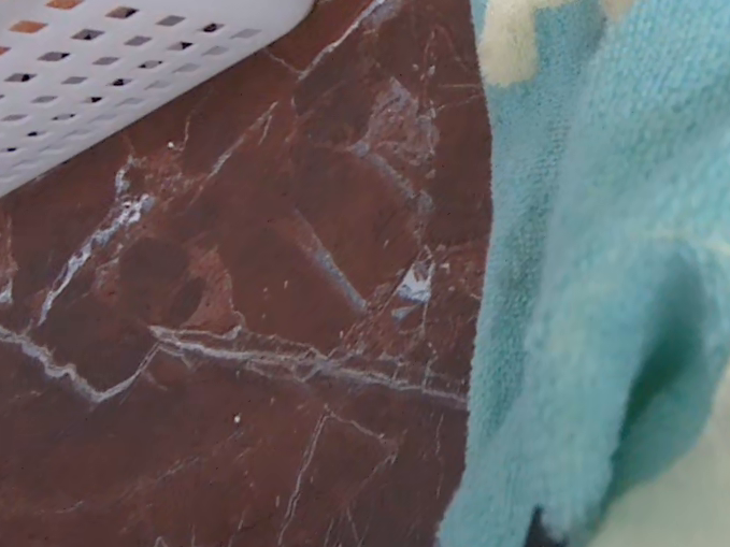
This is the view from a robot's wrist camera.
**Question:** Check: the white basket @ (71,74) nearer than 20 inches to camera? Return a boolean.
**Answer:** true

**Question:** distance camera point (353,428)
(in inches) Round it.
**Answer:** approx. 9 inches

**Question:** depth check: point (74,80) beyond point (52,339)? Return a boolean.
**Answer:** false

